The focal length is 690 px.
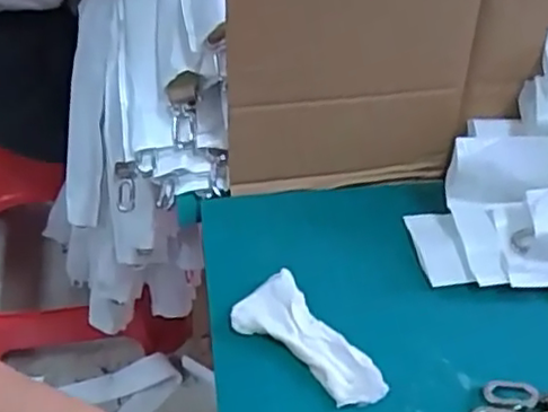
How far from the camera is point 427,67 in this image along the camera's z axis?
472mm

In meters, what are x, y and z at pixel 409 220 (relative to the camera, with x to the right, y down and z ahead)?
(0.094, 0.010, 0.485)

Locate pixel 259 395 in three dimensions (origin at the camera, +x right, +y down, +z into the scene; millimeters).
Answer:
(-8, 110, 411)

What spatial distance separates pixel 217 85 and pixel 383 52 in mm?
126

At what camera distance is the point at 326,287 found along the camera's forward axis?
44.6 centimetres

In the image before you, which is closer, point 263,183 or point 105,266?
point 263,183

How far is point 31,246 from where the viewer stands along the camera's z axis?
57.09 inches

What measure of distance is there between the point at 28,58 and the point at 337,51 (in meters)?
0.44

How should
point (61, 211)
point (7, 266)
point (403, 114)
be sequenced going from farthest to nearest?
point (7, 266)
point (61, 211)
point (403, 114)

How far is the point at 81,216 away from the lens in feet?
2.33

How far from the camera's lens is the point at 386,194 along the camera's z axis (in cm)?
50.5

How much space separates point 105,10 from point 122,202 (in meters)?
0.21

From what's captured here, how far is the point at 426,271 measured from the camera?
46.2 centimetres

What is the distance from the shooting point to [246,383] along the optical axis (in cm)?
41.4

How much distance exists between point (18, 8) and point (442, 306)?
53.5 centimetres

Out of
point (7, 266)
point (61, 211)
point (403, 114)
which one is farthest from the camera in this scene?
point (7, 266)

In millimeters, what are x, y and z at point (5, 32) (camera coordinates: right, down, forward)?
(-293, -189, 734)

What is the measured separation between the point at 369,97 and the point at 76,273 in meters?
0.70

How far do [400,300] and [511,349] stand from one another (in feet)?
0.23

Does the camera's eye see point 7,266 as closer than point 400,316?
No

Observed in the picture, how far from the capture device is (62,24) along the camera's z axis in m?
0.73

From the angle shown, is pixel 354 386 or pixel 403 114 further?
pixel 403 114

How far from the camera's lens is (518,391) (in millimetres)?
404
